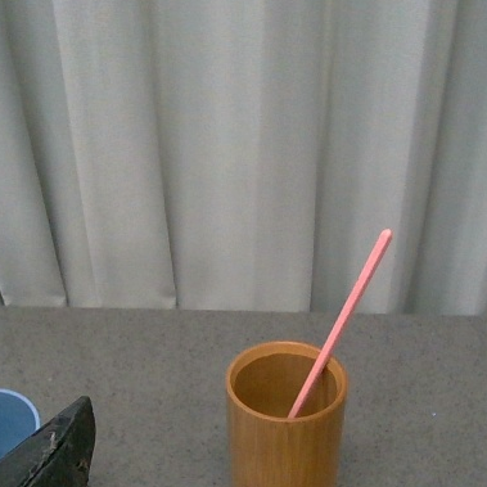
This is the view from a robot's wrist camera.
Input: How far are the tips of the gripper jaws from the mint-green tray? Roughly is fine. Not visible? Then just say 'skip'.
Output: skip
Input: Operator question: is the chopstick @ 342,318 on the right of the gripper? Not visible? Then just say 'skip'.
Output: yes
